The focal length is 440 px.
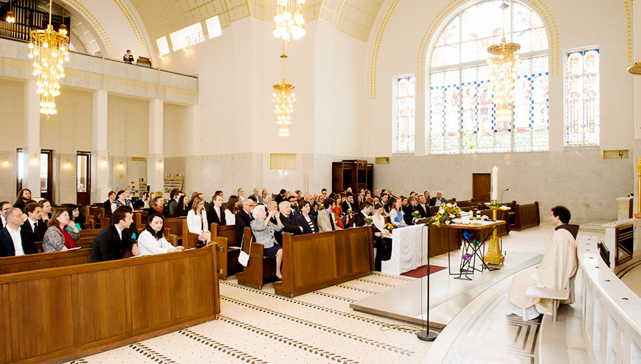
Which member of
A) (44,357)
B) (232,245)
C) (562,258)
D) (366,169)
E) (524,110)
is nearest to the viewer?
(44,357)

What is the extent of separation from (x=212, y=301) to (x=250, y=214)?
255cm

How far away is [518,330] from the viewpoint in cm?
474

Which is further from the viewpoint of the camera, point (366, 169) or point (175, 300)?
point (366, 169)

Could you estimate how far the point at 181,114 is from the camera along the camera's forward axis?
21250mm

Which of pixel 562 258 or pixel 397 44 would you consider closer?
pixel 562 258

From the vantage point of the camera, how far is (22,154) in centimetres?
1752

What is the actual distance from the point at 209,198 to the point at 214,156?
194 cm

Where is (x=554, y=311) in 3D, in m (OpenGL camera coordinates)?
(2.42, -1.34, -4.56)

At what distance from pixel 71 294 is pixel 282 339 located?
2.11 metres

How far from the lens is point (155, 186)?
18281 millimetres

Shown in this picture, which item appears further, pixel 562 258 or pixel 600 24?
pixel 600 24

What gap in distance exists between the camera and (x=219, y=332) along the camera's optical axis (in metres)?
4.95

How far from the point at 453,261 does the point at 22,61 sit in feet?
48.8

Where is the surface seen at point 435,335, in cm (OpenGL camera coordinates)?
(123, -165, -474)

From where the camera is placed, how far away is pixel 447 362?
151 inches

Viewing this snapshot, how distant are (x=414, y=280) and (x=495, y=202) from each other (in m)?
2.00

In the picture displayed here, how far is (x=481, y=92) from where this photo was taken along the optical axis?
18109 millimetres

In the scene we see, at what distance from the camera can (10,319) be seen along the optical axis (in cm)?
374

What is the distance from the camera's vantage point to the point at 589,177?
1566cm

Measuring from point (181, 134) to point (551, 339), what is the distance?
1971 centimetres

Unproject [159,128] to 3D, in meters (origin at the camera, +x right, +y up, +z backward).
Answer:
(-6.80, 2.27, -18.66)

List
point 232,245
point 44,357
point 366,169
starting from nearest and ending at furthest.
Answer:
1. point 44,357
2. point 232,245
3. point 366,169
